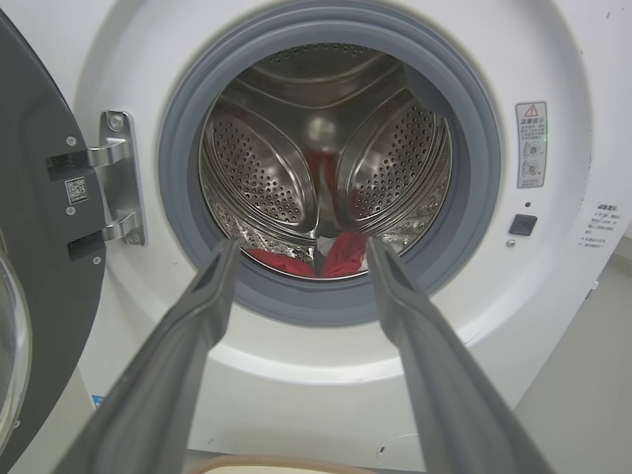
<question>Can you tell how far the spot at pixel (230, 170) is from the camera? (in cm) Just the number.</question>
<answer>72.3</answer>
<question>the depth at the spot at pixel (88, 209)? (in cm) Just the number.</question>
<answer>27.5</answer>
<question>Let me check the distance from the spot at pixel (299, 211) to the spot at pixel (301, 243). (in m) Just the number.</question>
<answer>0.076</answer>
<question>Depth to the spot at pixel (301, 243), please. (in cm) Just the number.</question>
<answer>75.7</answer>
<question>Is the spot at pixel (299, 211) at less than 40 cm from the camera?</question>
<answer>no</answer>
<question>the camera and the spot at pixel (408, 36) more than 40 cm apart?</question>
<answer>no</answer>
